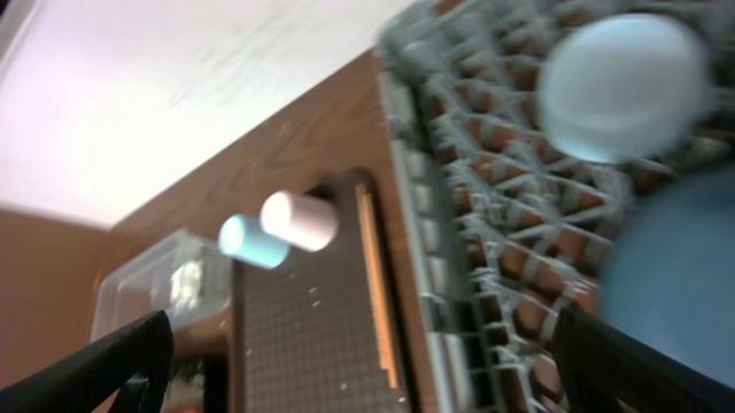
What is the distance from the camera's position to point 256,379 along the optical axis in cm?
53.9

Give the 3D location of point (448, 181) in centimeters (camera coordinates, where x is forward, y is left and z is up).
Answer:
(42.4, -9.6, 2.6)

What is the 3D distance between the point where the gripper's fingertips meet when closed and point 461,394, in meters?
0.243

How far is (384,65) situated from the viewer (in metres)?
0.428

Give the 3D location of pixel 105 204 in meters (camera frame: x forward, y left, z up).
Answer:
(0.971, 0.681, 0.000)

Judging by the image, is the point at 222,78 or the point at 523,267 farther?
the point at 222,78

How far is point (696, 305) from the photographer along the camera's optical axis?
0.709ft

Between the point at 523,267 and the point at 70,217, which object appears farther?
the point at 70,217

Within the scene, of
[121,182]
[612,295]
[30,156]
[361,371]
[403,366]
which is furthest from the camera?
[121,182]

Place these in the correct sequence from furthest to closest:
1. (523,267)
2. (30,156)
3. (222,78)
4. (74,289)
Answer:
(74,289)
(30,156)
(222,78)
(523,267)

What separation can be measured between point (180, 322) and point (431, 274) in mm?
544

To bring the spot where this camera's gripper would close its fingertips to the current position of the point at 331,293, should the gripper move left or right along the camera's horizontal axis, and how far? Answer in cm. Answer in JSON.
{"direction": "left", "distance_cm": 4.4}

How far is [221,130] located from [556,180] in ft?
2.044

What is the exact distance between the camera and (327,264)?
522 millimetres

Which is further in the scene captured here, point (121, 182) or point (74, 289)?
point (74, 289)

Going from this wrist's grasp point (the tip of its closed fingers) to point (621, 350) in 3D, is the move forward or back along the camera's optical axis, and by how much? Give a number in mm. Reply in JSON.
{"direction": "back", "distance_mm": 25}

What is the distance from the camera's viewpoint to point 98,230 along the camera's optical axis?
3.503ft

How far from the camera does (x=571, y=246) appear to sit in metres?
0.336

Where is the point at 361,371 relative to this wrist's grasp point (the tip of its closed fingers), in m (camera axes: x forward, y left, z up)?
(0.348, 0.003, -0.163)

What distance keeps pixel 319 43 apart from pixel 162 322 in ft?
1.854

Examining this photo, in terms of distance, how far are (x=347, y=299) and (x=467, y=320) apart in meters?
0.180

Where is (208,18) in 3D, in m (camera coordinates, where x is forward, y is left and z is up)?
(0.520, 0.219, 0.262)

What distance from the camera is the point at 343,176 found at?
54.8cm

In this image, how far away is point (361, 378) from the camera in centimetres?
44.0

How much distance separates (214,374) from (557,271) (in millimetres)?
512

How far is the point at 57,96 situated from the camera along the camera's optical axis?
2.052 ft

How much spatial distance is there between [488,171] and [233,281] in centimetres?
45.8
